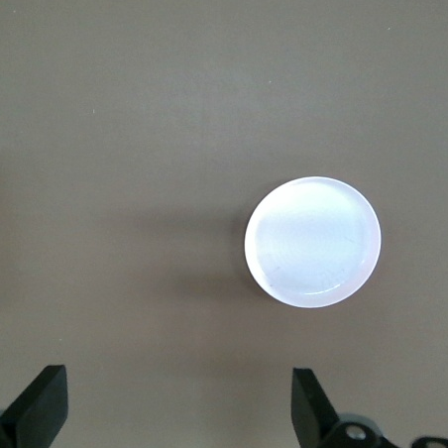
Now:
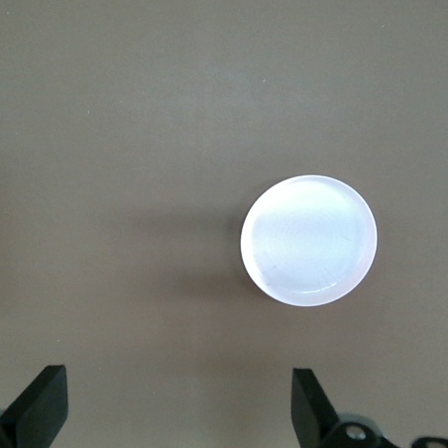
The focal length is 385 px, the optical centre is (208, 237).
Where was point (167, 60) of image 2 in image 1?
[172, 61]
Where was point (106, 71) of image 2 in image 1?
[112, 71]
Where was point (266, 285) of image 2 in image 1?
[269, 287]
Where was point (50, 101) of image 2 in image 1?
[55, 100]
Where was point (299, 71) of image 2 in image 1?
[305, 73]
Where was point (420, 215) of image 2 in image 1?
[424, 218]
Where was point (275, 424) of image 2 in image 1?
[276, 426]
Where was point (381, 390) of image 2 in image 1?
[382, 392]
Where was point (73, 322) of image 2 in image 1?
[76, 321]
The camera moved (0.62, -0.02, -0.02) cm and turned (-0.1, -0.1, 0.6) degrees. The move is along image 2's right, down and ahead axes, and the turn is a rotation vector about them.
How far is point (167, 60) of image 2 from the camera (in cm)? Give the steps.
Match in image 1: (172, 61)
Lens distortion: small
With the camera's turn undone = (172, 61) rotated by (0.1, 0.1, -0.6) degrees = (171, 61)
Disparity in x = 171 - 167 = 4 px, too small to triangulate
Depth ~ 50.5 cm
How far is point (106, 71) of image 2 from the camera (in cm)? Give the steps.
Match in image 1: (112, 71)
Lens distortion: small
With the camera's turn undone = (112, 71) rotated by (0.1, 0.1, -0.6) degrees = (111, 71)
Disparity in x = 111 - 106 = 5 px, too small to triangulate
Depth ~ 51.2 cm
